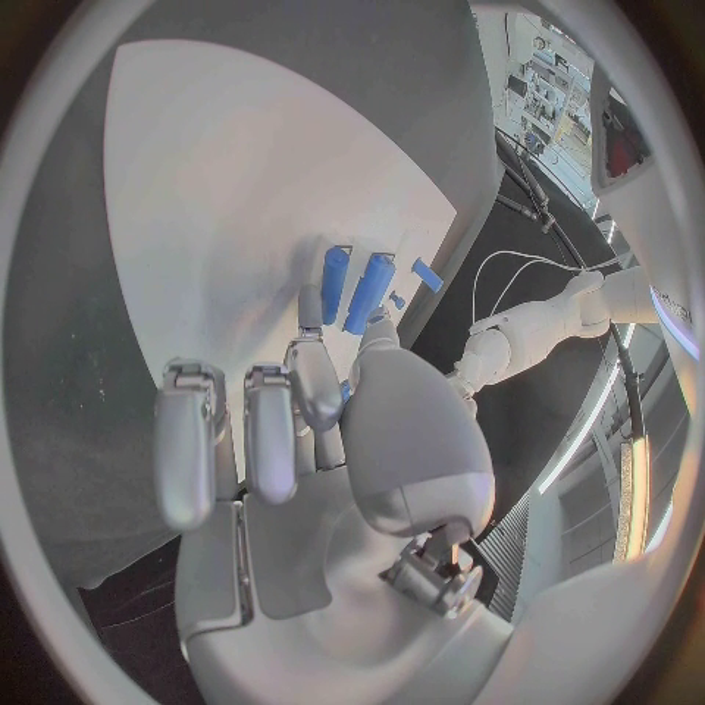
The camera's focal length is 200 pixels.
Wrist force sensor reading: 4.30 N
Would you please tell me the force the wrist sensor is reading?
4.30 N

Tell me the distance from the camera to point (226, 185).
2.5in or so.

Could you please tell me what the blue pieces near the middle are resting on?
A flat, whitish surface.

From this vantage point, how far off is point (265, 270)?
Somewhere near 4.1in.

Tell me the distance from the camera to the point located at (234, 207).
That's 2.8in.

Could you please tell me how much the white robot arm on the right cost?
I'm afraid the photo can't show what the arm cost.

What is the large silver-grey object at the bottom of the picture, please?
A robotic hand.

